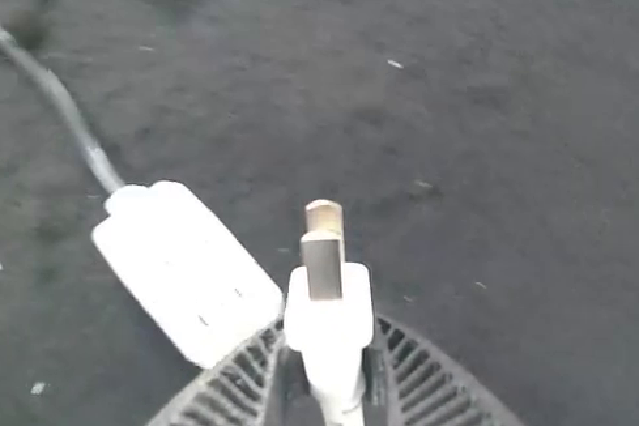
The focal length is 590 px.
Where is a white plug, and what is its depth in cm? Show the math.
Location: (328, 316)
Edges: (285, 331), (373, 331)
Size in pixels = 373 - 285 = 88 px
Physical size: about 1.6 cm
Distance = focal length * physical size / size in pixels = 590 * 1.6 / 88 = 10.7 cm
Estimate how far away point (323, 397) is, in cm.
11.7
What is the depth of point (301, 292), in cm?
11.2
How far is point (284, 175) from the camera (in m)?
0.190
